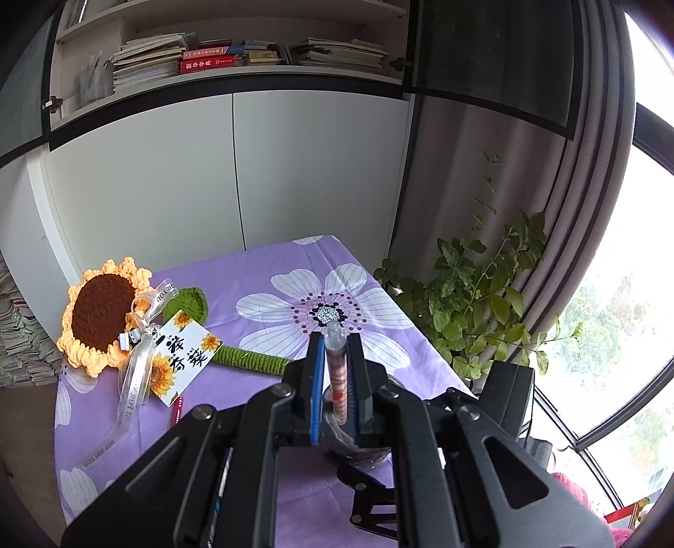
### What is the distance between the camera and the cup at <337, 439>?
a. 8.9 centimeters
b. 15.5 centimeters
b

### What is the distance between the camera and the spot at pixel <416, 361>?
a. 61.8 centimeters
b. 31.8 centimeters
b

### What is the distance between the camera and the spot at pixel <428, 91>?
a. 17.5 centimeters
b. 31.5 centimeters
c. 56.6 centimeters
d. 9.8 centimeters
c

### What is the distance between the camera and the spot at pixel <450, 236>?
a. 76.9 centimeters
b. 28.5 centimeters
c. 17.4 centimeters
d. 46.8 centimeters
a

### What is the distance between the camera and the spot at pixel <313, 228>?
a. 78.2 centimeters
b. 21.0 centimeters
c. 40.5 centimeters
a

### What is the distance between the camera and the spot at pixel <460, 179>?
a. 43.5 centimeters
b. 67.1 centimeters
b

